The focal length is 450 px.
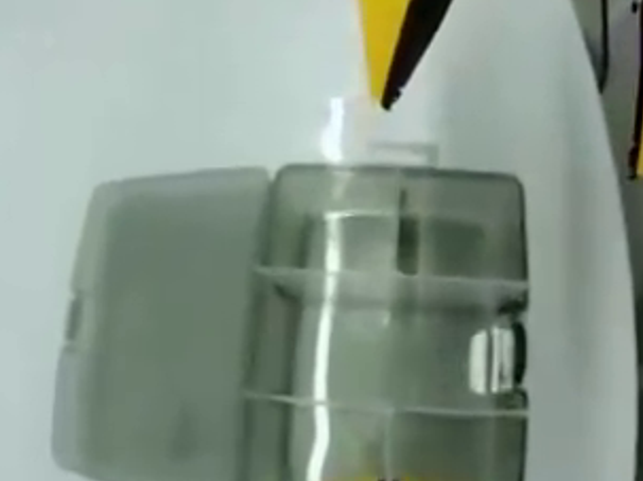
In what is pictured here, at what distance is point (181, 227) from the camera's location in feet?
0.790

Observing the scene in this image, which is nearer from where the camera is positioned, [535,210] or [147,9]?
[535,210]

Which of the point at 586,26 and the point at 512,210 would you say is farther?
the point at 586,26

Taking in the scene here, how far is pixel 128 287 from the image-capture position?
238mm

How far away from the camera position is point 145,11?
0.352m

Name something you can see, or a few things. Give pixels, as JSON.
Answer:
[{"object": "clear grey compartment box", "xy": [395, 325]}]

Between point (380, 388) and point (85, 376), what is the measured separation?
0.164m

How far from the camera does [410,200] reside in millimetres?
225

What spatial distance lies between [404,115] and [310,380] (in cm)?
16.7

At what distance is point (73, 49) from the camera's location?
0.353 metres

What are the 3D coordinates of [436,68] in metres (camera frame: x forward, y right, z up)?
(0.282, 0.073, 0.117)

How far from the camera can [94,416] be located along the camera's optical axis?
21.2 cm

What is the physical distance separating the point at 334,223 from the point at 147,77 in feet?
0.652

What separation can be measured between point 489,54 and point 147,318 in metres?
0.276

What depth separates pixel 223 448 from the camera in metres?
0.190

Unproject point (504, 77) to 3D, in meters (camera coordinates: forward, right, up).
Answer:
(0.274, 0.119, 0.114)

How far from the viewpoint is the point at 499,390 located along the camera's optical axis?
20.5 centimetres

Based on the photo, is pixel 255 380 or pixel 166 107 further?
pixel 166 107
